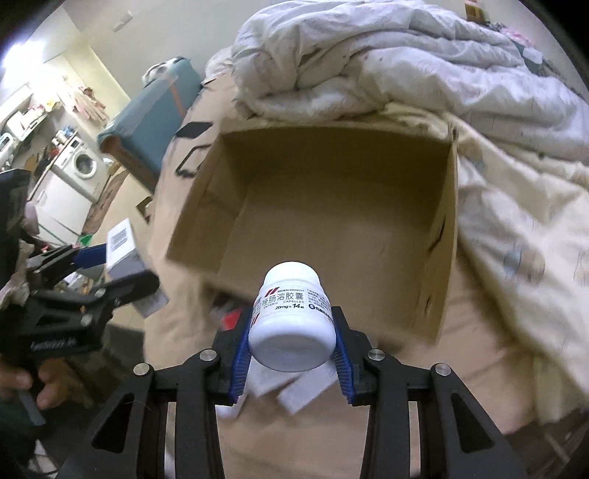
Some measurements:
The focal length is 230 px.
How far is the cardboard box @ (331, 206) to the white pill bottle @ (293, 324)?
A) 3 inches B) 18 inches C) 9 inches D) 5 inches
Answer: C
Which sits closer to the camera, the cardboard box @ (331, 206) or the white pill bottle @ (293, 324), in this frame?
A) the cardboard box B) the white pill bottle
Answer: B
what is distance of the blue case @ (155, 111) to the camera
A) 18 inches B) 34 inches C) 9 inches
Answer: A
